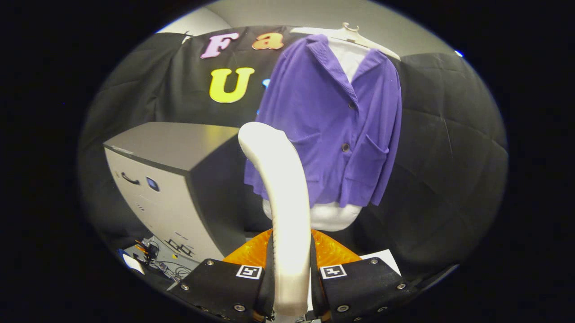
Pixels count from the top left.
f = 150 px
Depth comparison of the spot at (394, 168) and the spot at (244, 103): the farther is the spot at (244, 103).
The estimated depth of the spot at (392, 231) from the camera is 54.7 cm.
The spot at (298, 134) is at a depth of 30.9 cm.
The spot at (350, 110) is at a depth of 28.5 cm.
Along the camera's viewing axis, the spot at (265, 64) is 69.3 cm out.
